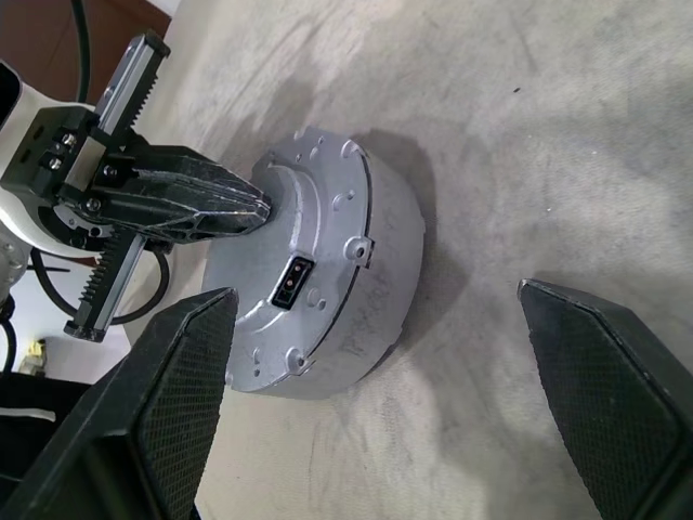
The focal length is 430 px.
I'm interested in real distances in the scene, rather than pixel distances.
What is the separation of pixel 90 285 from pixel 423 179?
0.132m

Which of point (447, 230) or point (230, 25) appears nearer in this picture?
point (447, 230)

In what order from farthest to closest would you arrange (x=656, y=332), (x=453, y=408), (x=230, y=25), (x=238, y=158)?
1. (x=230, y=25)
2. (x=238, y=158)
3. (x=453, y=408)
4. (x=656, y=332)

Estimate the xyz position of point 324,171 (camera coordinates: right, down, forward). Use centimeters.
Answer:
(-0.5, -2.7, 13.3)

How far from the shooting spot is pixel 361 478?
12.8 centimetres

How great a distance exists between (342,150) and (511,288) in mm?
63

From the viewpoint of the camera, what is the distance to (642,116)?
0.096m

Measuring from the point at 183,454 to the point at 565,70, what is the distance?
128mm

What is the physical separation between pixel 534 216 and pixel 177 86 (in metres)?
0.440

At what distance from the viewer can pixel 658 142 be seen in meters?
0.092

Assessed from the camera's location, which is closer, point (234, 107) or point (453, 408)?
point (453, 408)

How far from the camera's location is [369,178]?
4.65 inches

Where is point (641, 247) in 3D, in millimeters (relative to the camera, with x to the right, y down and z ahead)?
(64, -3, 90)

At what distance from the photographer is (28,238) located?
0.172 meters

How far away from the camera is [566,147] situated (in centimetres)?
10.8

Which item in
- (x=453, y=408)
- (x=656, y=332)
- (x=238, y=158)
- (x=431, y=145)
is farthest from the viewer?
(x=238, y=158)

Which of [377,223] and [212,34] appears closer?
[377,223]

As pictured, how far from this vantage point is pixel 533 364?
0.099 metres

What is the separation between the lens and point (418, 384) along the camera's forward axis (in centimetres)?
12.1

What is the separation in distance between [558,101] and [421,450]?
0.101 meters

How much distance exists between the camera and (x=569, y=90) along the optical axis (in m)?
0.112

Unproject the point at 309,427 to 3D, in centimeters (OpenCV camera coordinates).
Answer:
(-1.2, 6.0, 15.1)

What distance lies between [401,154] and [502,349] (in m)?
0.080
